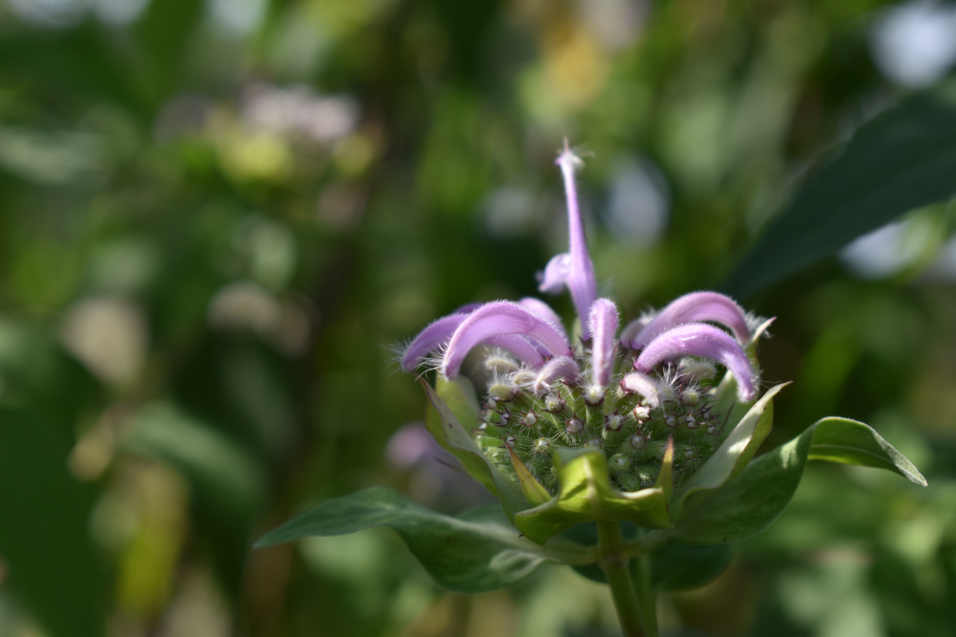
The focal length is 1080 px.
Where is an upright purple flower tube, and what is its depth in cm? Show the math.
Position in the image: (576, 254)
Endpoints: (565, 139), (584, 338)
Span in the image = √((584 − 565)² + (338 − 139)²) = 200 px
Real span ≈ 1.9 cm
Depth = focal length × real span / span in the image = 1080 × 1.9 / 200 = 10.3 cm
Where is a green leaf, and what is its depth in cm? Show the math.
Position in the image: (436, 539)
Endpoints: (267, 533), (594, 559)
Span in the image = √((594 − 267)² + (559 − 533)²) = 328 px
Real span ≈ 2.7 cm
Depth = focal length × real span / span in the image = 1080 × 2.7 / 328 = 8.9 cm
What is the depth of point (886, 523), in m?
0.121
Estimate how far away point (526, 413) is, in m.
0.092
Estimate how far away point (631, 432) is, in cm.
8.9
